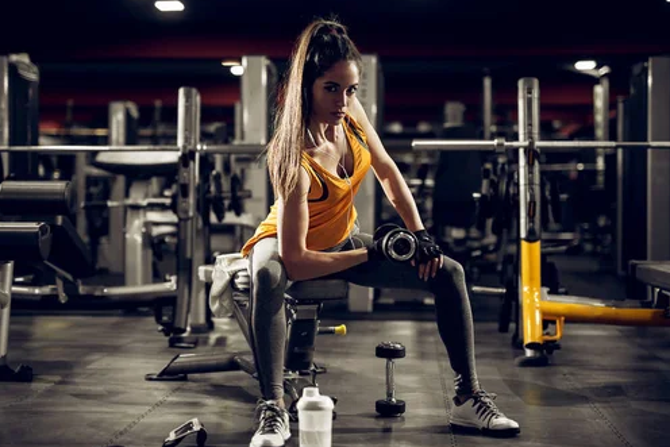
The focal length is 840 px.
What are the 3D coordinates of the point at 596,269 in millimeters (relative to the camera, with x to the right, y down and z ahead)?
(2563, 450, 8336)

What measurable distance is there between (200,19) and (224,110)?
682 centimetres

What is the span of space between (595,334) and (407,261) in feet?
8.32

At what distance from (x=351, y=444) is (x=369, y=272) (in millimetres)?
449

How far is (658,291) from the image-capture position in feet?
10.3

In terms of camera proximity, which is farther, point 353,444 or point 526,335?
point 526,335

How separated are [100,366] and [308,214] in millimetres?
1509

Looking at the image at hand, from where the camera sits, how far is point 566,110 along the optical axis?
51.6 ft

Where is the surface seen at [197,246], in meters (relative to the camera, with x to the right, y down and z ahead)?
(-0.66, 0.11, 4.07)

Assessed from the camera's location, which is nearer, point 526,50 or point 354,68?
point 354,68

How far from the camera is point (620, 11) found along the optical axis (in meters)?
7.97

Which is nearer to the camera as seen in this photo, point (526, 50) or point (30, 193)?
point (30, 193)

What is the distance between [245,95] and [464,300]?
133 inches

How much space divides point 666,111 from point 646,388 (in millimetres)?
2803

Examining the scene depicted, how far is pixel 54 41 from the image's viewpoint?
29.0 feet

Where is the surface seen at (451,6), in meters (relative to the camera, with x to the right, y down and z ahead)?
(1.14, -2.12, 8.23)

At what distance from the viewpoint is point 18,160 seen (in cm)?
472

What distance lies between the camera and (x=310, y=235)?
7.43 ft

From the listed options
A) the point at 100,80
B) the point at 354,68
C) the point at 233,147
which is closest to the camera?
the point at 354,68

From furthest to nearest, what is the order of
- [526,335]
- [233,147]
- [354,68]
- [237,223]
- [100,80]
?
[100,80], [237,223], [233,147], [526,335], [354,68]

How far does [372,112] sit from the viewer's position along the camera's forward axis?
4.96 meters

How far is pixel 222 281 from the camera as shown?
8.31 feet

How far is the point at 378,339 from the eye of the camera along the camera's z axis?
4.04m
